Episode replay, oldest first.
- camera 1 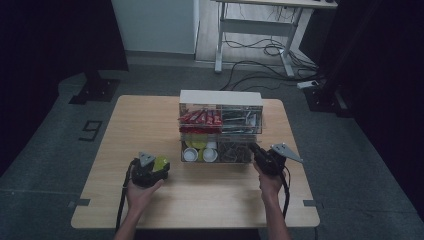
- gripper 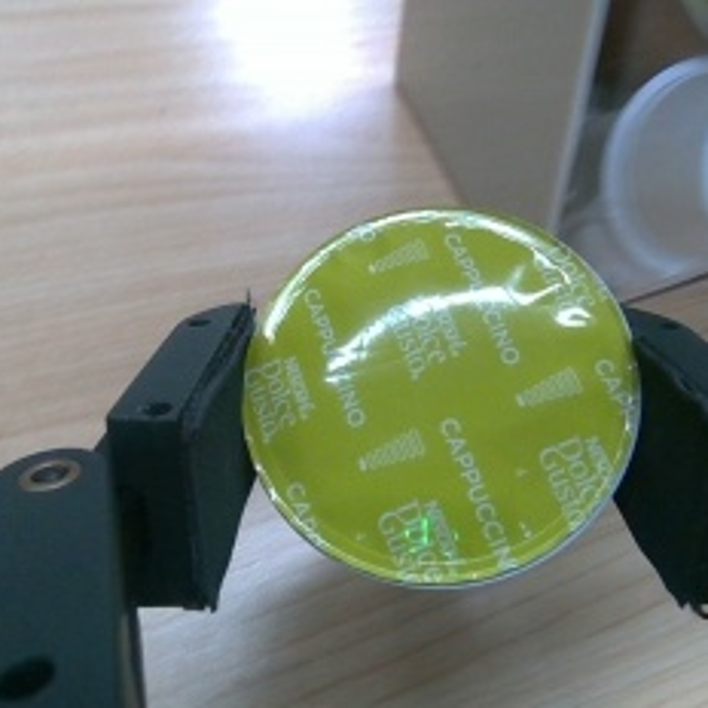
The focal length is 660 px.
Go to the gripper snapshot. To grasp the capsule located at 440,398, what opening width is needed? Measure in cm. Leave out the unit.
5.3
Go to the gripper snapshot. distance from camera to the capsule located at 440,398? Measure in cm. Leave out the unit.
8.2
